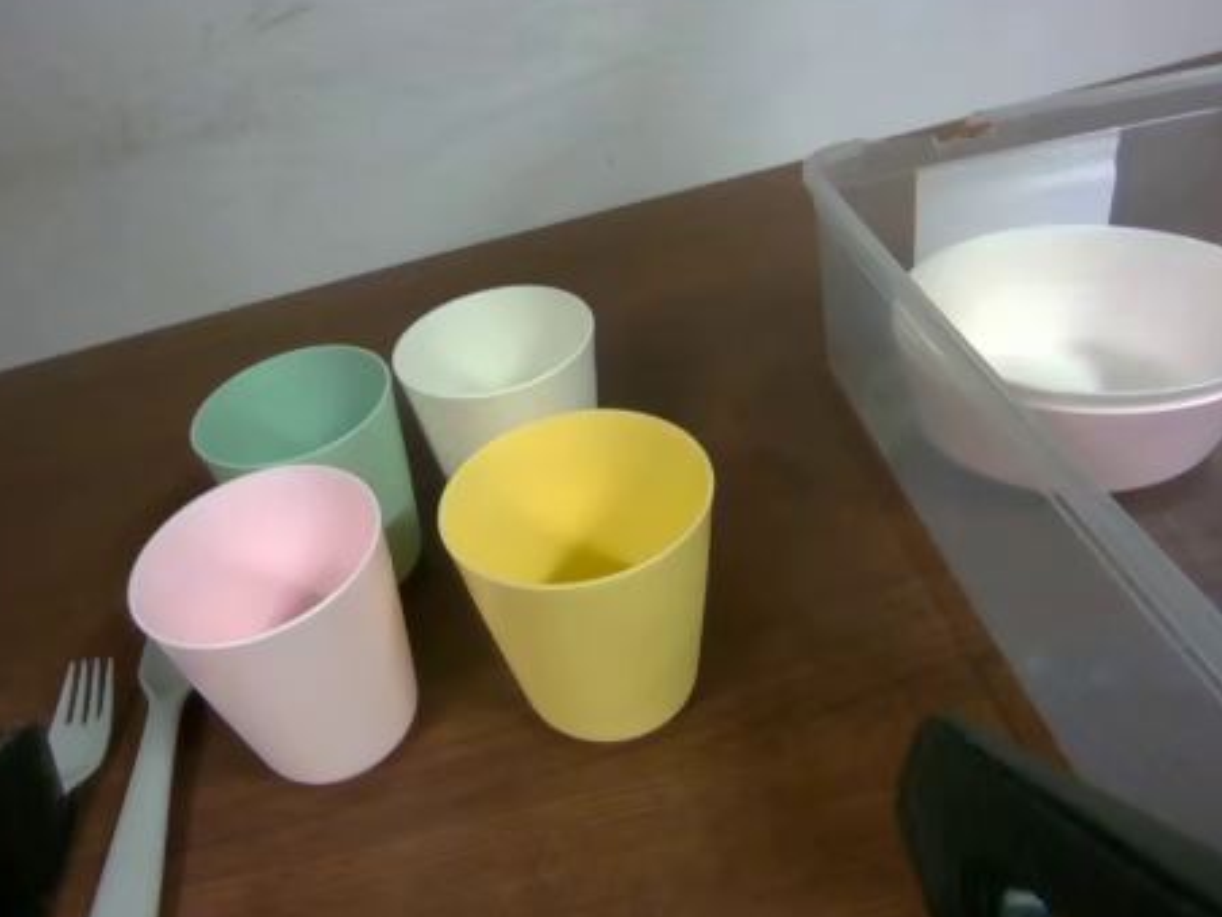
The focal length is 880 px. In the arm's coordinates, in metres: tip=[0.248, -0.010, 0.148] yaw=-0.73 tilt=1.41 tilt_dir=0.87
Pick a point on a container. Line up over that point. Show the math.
Container: at (1158, 596)
Where the gripper would land: below the image
Gap right in the image ≈ 0.122 m
Gap up in the image ≈ 0.066 m
Image right, in the arm's axes = (cos(yaw), sin(yaw)) = (cos(-0.73), sin(-0.73)) = (0.745, -0.667)
Image up, in the arm's axes = (-sin(yaw), cos(yaw)) = (0.667, 0.745)
Move = gap right × image right + gap up × image up = 0.122 × (0.745, -0.667) + 0.066 × (0.667, 0.745) = (0.135, -0.032) m
New position = tip + move = (0.248, -0.010) + (0.135, -0.032) = (0.383, -0.042) m
Length of the move = √(0.135² + (-0.032)²) = 0.139 m
Lined up to begin with (within 0.02 m)? 0.139 ≥ 0.02, so no
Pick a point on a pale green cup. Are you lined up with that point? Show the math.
Pale green cup: at (306, 412)
Where the gripper would land: below the image
Gap right in the image ≈ -0.100 m
Gap up in the image ≈ 0.250 m
Image right, in the arm's axes = (cos(yaw), sin(yaw)) = (cos(-0.73), sin(-0.73)) = (0.745, -0.667)
Image up, in the arm's axes = (-sin(yaw), cos(yaw)) = (0.667, 0.745)
Move = gap right × image right + gap up × image up = -0.100 × (0.745, -0.667) + 0.250 × (0.667, 0.745) = (0.092, 0.253) m
New position = tip + move = (0.248, -0.010) + (0.092, 0.253) = (0.340, 0.243) m
Length of the move = √(0.092² + 0.253²) = 0.269 m
Lined up (within 0.02 m)? 0.269 ≥ 0.02, so no
